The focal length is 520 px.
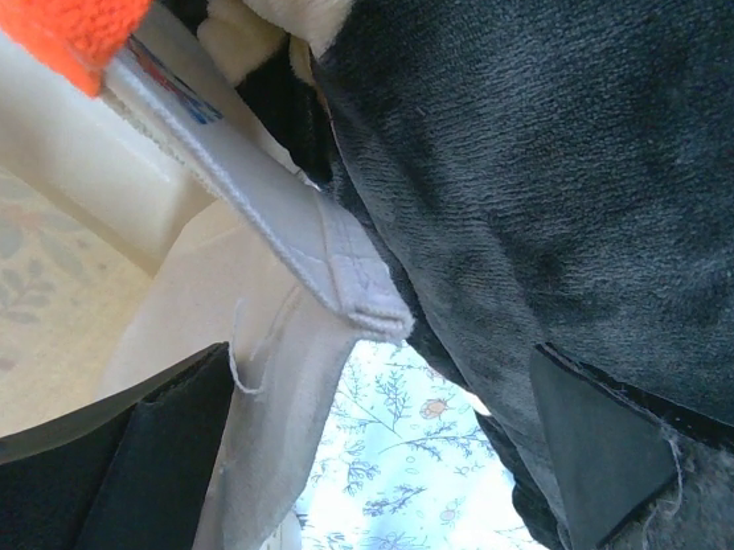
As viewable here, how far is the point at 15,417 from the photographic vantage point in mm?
180

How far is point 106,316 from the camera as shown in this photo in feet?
0.840

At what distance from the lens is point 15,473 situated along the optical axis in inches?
2.69

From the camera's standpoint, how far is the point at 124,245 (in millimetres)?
307

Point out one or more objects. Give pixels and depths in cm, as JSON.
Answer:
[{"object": "bag wall", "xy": [263, 395], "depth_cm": 13.4}]

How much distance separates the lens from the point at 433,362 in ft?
0.978

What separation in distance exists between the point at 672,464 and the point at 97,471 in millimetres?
87

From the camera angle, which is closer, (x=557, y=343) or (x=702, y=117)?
(x=702, y=117)

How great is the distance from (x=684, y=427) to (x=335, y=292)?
0.072m

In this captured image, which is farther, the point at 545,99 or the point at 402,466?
the point at 402,466

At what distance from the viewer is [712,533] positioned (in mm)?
59

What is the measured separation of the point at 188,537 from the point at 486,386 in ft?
0.526

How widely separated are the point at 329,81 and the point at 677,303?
0.409 ft

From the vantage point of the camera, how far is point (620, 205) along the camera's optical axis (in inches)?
5.14

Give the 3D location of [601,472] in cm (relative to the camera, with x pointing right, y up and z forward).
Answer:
(4.3, -3.6, 9.2)

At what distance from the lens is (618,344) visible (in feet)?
0.526

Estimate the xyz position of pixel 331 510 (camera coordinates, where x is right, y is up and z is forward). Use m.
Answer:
(-0.028, -0.187, 0.406)

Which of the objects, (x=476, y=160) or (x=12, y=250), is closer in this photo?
(x=476, y=160)
